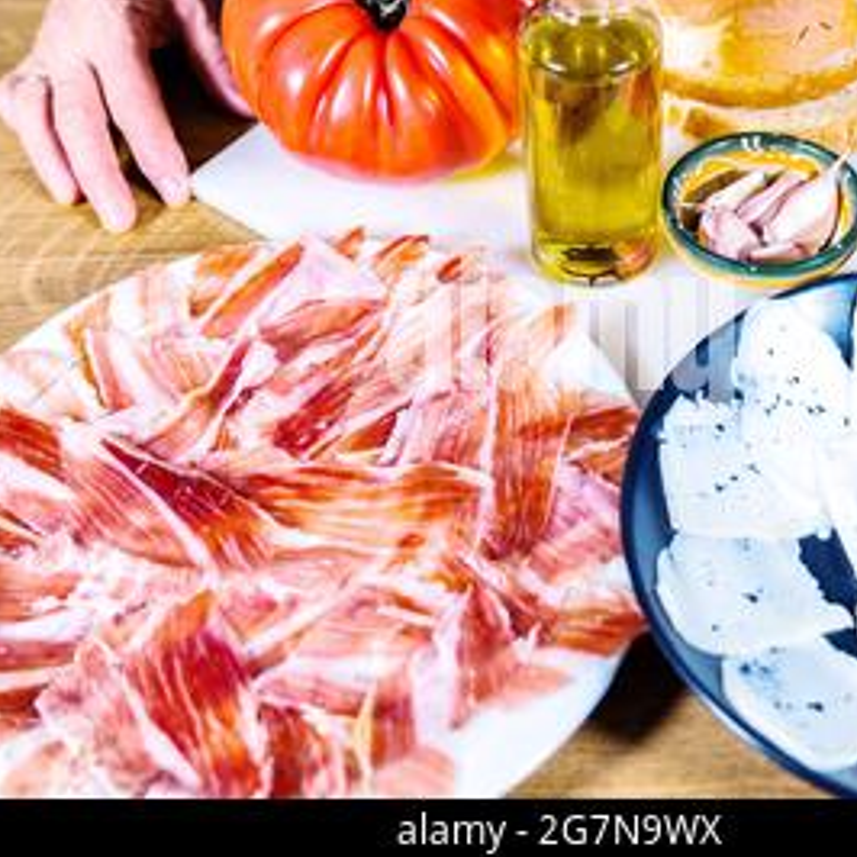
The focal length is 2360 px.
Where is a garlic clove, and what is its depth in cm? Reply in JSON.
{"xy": [807, 214], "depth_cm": 87.6}
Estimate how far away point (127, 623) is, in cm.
77.9
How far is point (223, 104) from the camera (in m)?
0.99
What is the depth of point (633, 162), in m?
0.87
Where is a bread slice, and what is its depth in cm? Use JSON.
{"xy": [807, 117], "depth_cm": 93.2}
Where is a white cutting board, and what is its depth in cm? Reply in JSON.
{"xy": [620, 307], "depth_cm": 89.6}
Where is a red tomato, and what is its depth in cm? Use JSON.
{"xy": [378, 59], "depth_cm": 91.1}
